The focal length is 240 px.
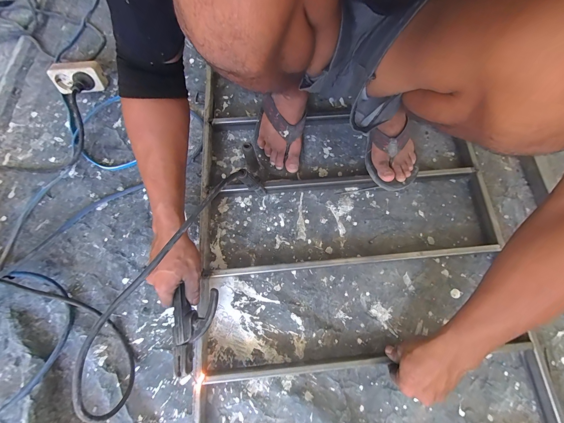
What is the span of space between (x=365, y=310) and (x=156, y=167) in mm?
457

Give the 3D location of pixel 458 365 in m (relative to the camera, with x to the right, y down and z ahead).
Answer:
(0.236, 0.206, 0.327)

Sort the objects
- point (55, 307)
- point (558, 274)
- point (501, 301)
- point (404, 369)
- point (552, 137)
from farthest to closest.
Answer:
point (55, 307) → point (404, 369) → point (501, 301) → point (558, 274) → point (552, 137)

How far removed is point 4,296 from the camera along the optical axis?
1.546 ft

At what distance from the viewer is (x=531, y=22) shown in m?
0.15

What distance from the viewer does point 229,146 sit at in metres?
0.59

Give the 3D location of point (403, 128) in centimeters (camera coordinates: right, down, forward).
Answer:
(25.9, -17.7, 52.2)

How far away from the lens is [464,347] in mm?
314

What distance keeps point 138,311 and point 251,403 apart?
273 mm

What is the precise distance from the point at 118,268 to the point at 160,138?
1.027 feet

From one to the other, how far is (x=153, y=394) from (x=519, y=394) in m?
0.68

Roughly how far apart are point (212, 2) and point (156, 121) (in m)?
0.23

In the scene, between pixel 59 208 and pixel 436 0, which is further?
pixel 59 208

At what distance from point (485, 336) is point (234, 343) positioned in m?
0.39

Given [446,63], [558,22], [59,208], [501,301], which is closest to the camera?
[558,22]

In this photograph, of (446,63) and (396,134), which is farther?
(396,134)

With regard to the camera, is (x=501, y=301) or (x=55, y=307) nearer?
(x=501, y=301)

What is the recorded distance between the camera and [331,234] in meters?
0.54

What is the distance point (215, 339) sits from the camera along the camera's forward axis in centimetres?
47.1

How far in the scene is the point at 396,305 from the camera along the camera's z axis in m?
0.50

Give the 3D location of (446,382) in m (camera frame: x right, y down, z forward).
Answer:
(0.228, 0.238, 0.339)

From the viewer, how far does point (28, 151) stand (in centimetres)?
56.9

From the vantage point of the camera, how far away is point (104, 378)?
0.43m
